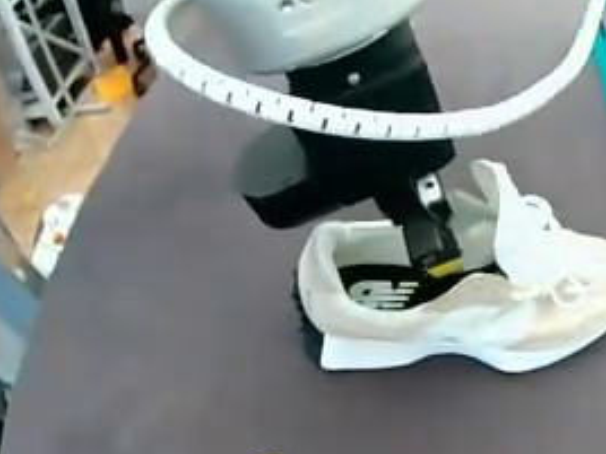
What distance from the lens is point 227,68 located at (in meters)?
0.66

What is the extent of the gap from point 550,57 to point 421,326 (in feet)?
1.67

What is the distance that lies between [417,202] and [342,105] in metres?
0.07

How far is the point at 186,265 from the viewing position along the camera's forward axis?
468mm

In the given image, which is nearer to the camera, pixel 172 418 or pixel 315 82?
pixel 315 82

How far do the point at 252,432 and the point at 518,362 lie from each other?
0.739 ft

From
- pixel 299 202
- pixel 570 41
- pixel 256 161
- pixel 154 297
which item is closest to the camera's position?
pixel 299 202

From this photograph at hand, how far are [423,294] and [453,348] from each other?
0.161ft

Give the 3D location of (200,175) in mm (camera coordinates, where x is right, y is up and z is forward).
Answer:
(-120, 60, 539)

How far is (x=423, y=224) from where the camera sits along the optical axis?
23.3 centimetres

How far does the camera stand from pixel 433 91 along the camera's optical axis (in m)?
0.20

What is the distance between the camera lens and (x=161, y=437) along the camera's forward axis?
370 mm

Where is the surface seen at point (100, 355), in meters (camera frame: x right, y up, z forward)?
(-0.205, -0.112, 0.426)

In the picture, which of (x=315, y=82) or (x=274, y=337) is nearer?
(x=315, y=82)

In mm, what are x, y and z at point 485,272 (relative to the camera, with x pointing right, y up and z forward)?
(127, -31, 316)

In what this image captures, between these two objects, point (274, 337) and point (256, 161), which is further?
point (274, 337)

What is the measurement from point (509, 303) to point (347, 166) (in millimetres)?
166

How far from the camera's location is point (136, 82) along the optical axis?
196.7cm

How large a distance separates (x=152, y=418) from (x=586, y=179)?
506 millimetres

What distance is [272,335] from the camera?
408 millimetres

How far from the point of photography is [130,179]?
55.8 cm

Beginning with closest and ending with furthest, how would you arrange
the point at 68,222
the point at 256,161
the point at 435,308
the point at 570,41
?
the point at 256,161 → the point at 435,308 → the point at 570,41 → the point at 68,222

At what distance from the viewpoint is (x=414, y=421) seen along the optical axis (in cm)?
34.3
